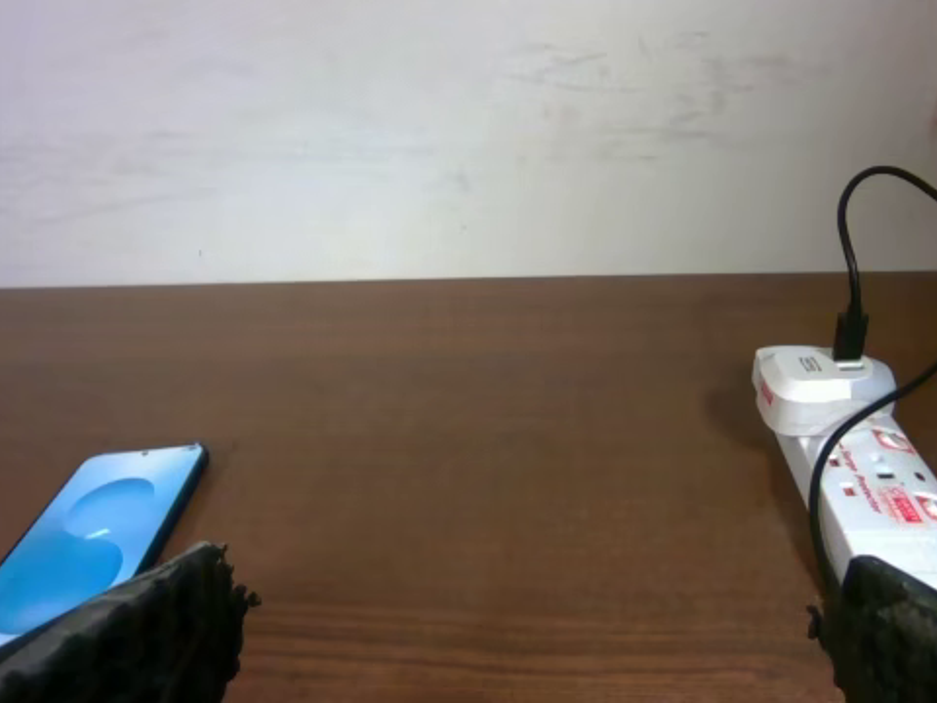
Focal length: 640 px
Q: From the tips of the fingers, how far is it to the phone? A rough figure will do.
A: 335 mm.
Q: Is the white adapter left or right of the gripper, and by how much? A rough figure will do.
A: 165 mm right.
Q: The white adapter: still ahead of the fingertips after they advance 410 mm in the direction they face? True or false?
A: False.
